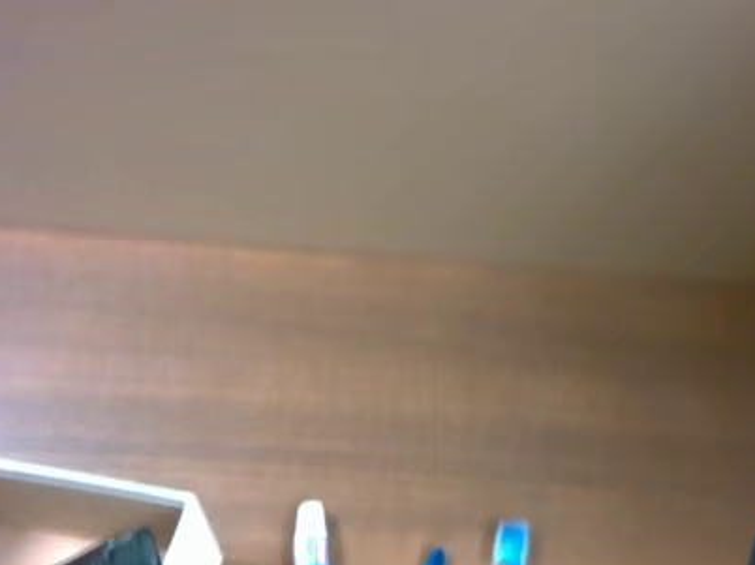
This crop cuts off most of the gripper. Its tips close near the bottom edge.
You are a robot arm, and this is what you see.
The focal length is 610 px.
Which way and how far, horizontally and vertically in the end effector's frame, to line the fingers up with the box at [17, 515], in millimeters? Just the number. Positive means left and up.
(+293, -195)

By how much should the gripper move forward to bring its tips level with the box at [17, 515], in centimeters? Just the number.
23.2

